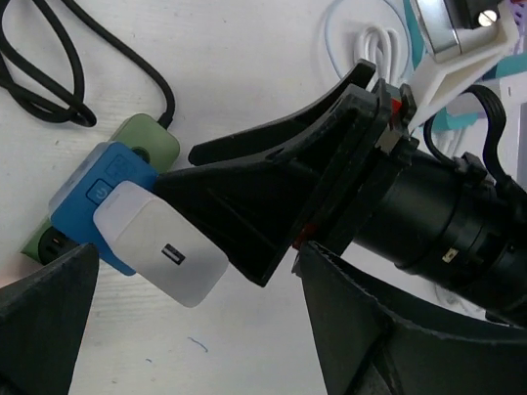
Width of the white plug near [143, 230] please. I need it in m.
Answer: Around 0.030 m.
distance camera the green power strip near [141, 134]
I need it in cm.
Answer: Around 28.1 cm.
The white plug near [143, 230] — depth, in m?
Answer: Around 0.159 m.
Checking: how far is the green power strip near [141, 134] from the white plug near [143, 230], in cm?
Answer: Around 13.6 cm.
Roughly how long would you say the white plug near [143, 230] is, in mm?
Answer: Around 69 mm.
